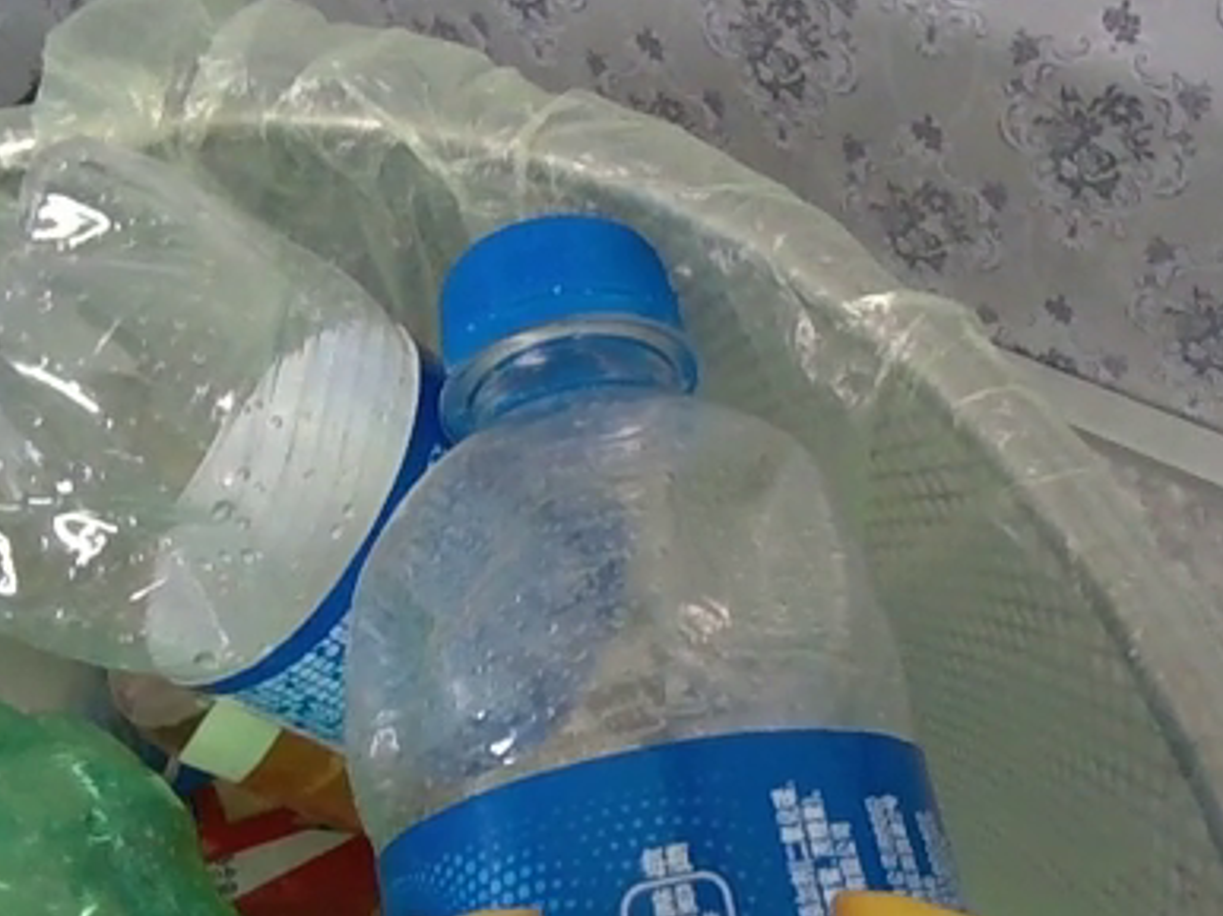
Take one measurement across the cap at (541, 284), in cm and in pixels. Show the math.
Real span ≈ 2.7 cm
Endpoints: (440, 303), (662, 263)
Span in the image = √((662 − 440)² + (303 − 263)²) = 226 px
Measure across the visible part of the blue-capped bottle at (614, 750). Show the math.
Real span ≈ 5.3 cm
Endpoints: (362, 813), (900, 679)
Span in the image = √((900 − 362)² + (813 − 679)²) = 554 px
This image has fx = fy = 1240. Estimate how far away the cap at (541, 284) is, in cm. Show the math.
Distance from the camera = focal length × real span ÷ span in the image = 1240 × 2.7 ÷ 226 = 14.8 cm
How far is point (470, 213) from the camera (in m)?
0.164
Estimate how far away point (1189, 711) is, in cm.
11.3
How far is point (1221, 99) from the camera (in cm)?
35.9
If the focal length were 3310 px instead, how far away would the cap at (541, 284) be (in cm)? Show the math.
Distance from the camera = focal length × real span ÷ span in the image = 3310 × 2.7 ÷ 226 = 39.5 cm
